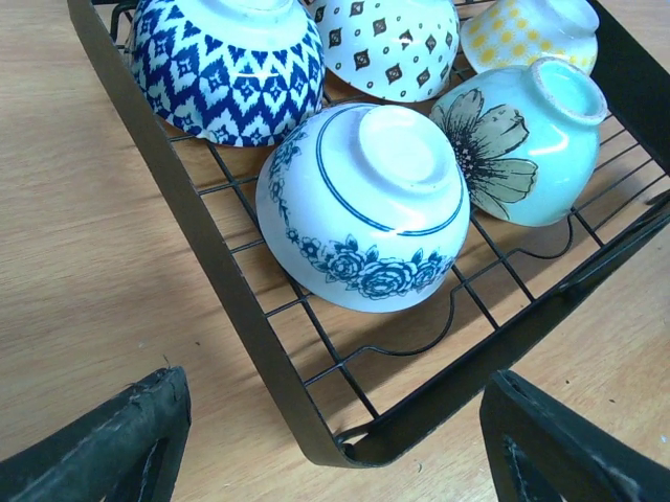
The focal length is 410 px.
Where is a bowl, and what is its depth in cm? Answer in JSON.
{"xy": [363, 203], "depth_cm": 17.3}
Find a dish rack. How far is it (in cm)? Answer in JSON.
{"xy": [342, 426], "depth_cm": 20.2}
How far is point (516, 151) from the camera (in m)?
0.234
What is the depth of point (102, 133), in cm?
23.0
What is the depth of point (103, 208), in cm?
21.1
